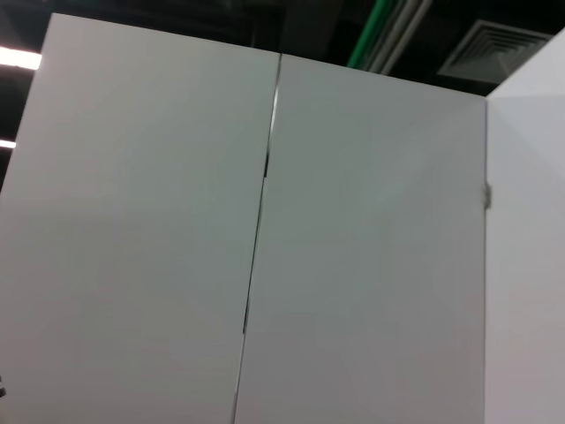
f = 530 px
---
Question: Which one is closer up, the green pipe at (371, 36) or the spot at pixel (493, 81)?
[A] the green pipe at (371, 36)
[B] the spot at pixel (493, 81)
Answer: A

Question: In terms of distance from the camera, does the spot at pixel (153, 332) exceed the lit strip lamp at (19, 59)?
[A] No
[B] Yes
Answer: A

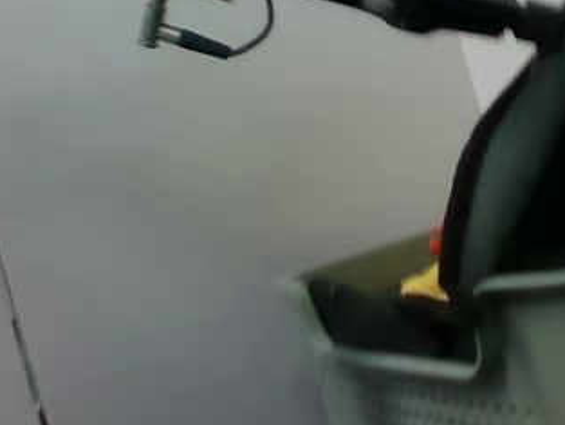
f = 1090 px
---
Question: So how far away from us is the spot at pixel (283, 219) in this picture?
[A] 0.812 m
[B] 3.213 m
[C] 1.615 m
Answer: A

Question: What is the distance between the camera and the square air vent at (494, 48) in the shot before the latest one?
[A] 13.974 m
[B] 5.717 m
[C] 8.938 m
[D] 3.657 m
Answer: D

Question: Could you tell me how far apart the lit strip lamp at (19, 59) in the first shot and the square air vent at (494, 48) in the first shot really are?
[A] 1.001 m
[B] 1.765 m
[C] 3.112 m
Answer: C

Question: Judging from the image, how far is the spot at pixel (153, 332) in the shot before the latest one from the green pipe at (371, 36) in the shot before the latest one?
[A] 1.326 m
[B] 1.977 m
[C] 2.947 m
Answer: C

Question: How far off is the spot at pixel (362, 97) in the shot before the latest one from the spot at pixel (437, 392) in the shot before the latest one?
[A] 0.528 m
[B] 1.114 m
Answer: A

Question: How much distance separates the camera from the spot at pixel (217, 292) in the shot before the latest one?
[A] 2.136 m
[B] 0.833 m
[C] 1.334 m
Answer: B

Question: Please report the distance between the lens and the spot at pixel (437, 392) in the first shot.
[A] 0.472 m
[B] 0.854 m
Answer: B

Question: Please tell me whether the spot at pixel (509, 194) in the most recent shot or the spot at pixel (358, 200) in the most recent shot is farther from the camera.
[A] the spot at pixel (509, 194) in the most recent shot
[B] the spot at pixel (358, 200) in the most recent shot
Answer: B

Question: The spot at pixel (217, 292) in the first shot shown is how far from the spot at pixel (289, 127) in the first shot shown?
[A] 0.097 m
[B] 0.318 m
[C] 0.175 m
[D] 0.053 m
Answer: B

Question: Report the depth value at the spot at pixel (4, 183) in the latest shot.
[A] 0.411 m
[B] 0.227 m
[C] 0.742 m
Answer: C

